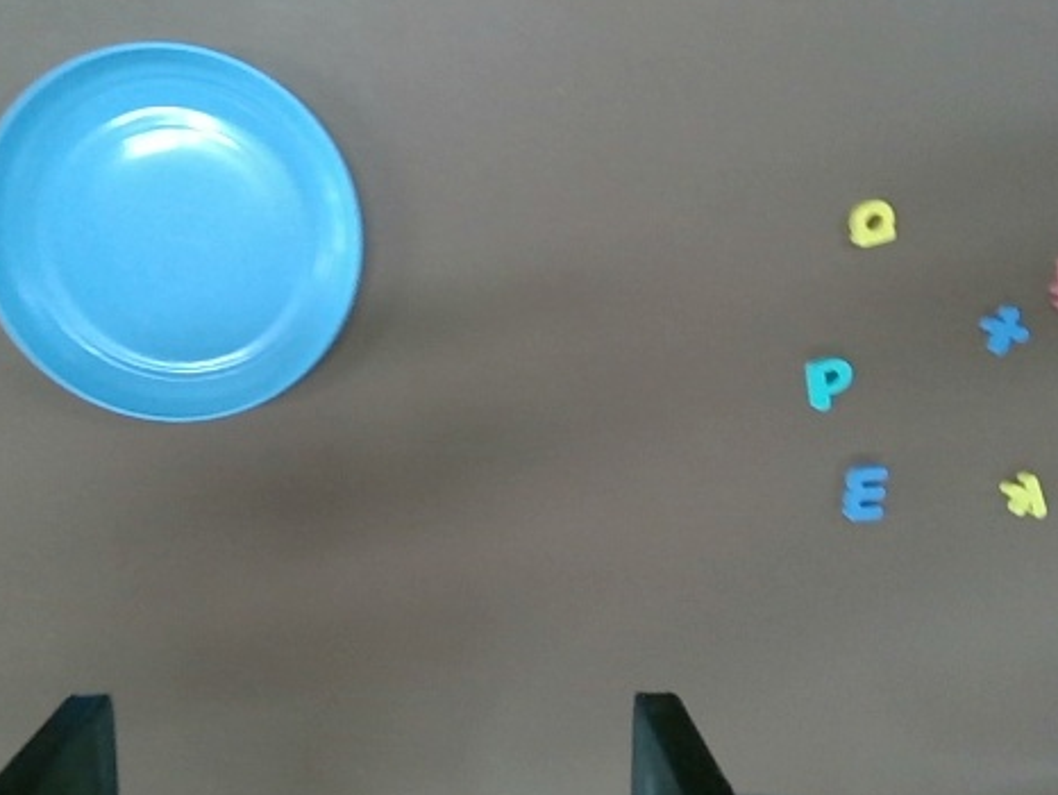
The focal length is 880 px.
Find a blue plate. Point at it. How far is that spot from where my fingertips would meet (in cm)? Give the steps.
Where the fingertips would meet: at (376, 713), depth: about 16.4 cm
Blue plate: at (169, 232), depth: about 47.1 cm
Ahead = object depth - fingertip depth = 47.1 - 16.4 = 30.7 cm
Right of the fingertips: about -13.0 cm
Down from the fingertips: about -14.1 cm
Total distance = sqrt(ahead^2 + right^2 + down^2) = sqrt(30.7^2 + (-13.0)^2 + (-14.1)^2) = 36.2 cm
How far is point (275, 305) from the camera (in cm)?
48.7
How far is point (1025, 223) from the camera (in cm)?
54.1
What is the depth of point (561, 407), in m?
0.53
